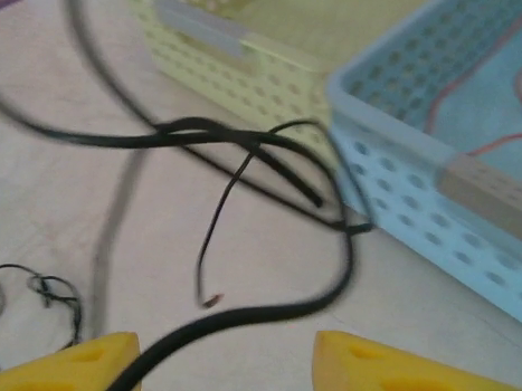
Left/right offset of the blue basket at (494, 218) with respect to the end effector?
right: 0.092 m
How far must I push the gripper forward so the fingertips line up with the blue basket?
~0.062 m
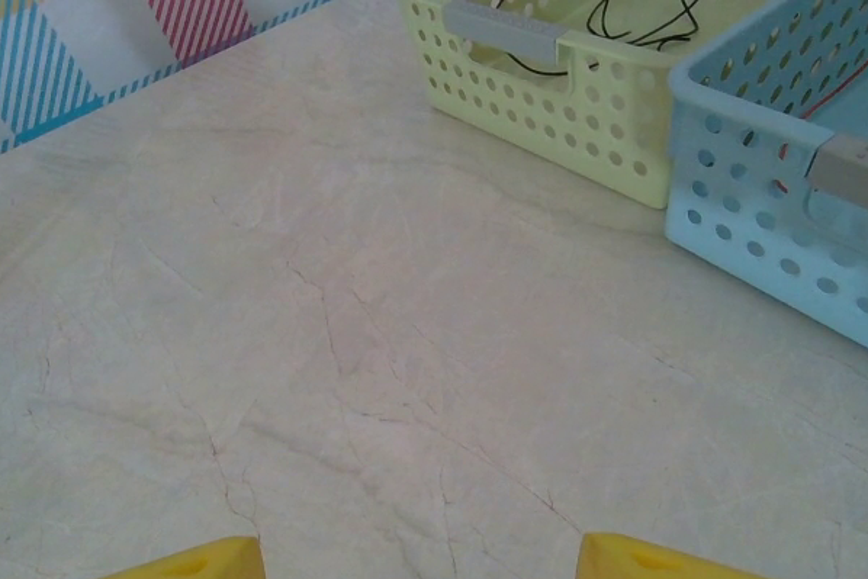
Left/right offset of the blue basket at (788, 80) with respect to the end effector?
right: 0.173 m
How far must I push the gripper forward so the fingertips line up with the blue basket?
~0.224 m
